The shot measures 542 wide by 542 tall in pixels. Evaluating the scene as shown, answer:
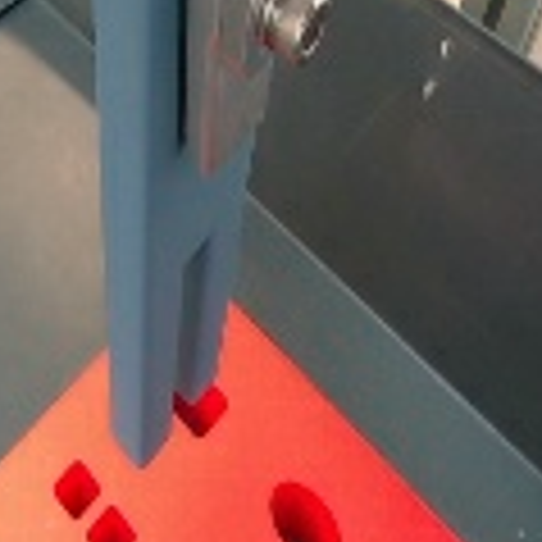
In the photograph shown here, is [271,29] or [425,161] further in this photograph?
[425,161]

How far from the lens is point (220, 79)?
0.420 ft

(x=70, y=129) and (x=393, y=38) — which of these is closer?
(x=393, y=38)

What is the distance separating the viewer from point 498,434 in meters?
0.454

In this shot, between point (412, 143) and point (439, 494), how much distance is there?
15.1 centimetres

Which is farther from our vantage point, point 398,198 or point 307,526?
point 398,198

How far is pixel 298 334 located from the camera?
462 mm

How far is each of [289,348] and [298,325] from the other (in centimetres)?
1.5

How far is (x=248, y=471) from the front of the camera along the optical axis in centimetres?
36.1

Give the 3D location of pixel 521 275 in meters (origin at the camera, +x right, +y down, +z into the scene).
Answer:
(0.133, 0.001, 0.414)

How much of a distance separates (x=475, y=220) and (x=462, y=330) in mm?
55

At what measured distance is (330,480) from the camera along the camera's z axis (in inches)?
14.44

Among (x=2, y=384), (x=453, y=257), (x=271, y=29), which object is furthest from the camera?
(x=453, y=257)

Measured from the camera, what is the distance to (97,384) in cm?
36.6

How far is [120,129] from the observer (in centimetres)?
13.7

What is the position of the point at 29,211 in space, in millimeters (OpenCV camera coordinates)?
(-165, -30, 469)

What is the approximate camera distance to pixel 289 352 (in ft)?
1.493

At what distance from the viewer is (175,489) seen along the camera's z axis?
350 millimetres

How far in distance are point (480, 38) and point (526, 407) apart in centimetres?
16.2

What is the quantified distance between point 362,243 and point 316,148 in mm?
54

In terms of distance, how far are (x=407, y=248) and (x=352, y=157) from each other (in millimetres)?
53

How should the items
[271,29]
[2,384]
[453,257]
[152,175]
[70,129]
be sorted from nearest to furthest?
[271,29] < [152,175] < [2,384] < [453,257] < [70,129]

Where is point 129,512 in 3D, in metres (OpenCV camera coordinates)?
(-0.068, 0.088, 0.340)
